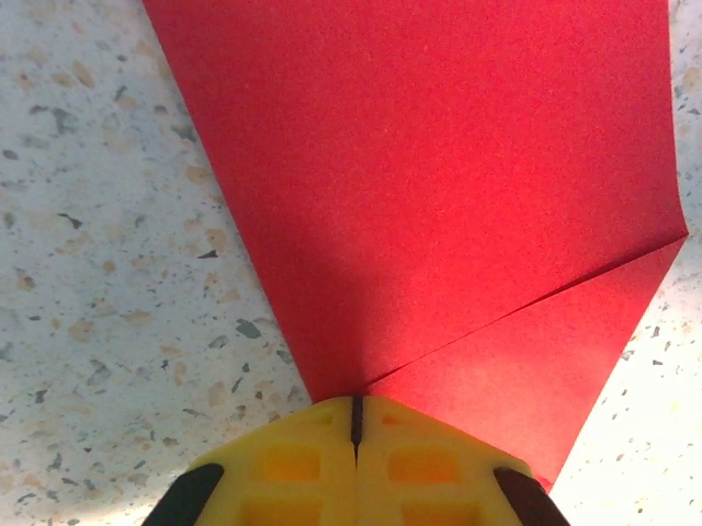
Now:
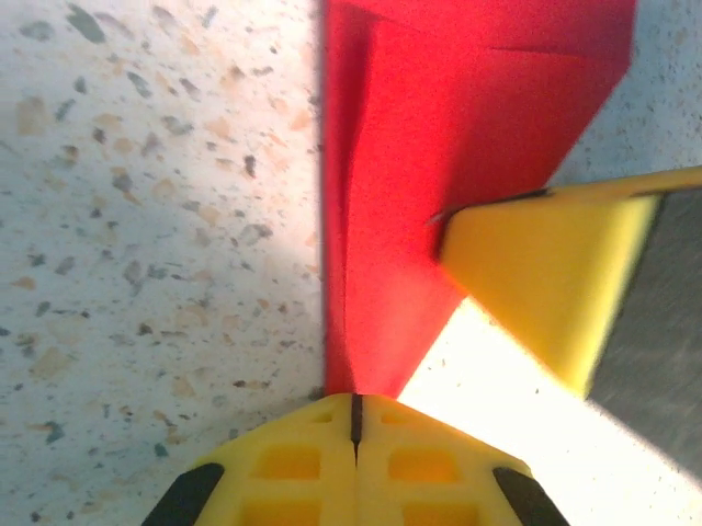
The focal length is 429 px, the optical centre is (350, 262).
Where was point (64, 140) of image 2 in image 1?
[236, 403]
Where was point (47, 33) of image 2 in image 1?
[224, 341]
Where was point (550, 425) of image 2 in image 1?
out of view
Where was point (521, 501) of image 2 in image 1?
on the gripper
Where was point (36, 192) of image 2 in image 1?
[221, 437]
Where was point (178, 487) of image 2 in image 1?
on the gripper
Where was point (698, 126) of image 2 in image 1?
out of view
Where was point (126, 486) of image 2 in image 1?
out of view
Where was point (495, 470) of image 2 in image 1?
on the gripper
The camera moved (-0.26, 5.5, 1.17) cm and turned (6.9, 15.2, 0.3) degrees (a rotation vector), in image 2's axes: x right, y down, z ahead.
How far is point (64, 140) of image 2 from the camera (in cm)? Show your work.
Same point in image 1: (236, 403)
Lens distortion: small
Corrected for the turn = (236, 403) rotated by (-6.9, -15.2, -0.3) degrees = (92, 486)
Parallax in y = 486 - 140 = 346 px
Pixels from centre = 486 - 262 = 224 px
Depth = (focal length * move down - pixels from centre * move ahead) / parallax = (429 * 5.5 - 224 * 1.17) / 346 = (2359.5 - 262.08) / 346 = 2097.42 / 346 = 6.1 cm
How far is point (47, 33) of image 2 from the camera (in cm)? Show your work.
Same point in image 1: (224, 341)
Lens distortion: small
Corrected for the turn = (224, 341) rotated by (-6.9, -15.2, -0.3) degrees = (80, 411)
Parallax in y = 411 - 33 = 378 px
Pixels from centre = 411 - 262 = 149 px
Depth = (focal length * move down - pixels from centre * move ahead) / parallax = (429 * 5.5 - 149 * 1.17) / 378 = (2359.5 - 174.33) / 378 = 2185.17 / 378 = 5.8 cm
